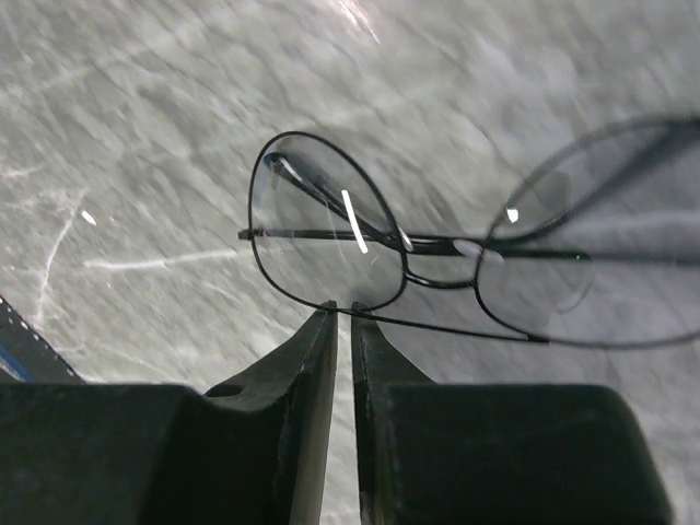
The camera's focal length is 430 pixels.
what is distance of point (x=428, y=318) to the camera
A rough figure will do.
15 cm
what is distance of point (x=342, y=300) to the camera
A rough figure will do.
16 cm
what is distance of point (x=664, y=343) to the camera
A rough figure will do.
12 cm
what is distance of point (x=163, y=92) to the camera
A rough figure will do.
14 cm
